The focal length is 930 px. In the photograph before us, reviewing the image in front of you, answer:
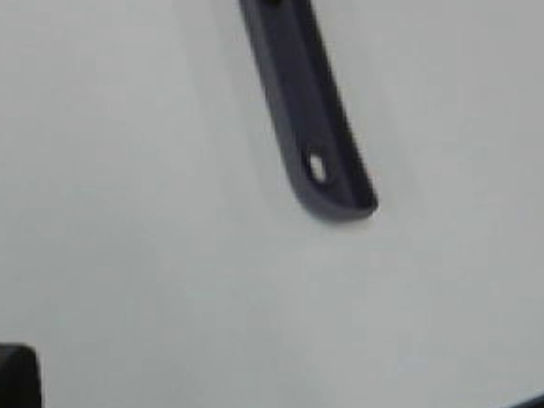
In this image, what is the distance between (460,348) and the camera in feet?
1.244

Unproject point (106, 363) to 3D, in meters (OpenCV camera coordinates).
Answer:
(-0.064, 0.061, 0.364)

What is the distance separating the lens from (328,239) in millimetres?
397

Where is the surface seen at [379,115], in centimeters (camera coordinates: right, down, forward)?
(5.0, -4.2, 43.3)

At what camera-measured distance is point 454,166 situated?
42.4 cm

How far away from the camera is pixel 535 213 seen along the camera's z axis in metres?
0.417

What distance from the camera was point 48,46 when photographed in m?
0.427

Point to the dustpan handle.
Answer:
(328, 132)

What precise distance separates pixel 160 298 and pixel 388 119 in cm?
13.7

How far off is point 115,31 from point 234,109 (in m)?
0.069

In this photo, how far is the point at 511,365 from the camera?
377mm

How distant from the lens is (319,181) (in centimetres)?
38.5

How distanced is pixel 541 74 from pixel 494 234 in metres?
0.098

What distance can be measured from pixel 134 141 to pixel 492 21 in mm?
194

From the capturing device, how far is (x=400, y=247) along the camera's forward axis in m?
0.399

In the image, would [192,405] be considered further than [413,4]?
No
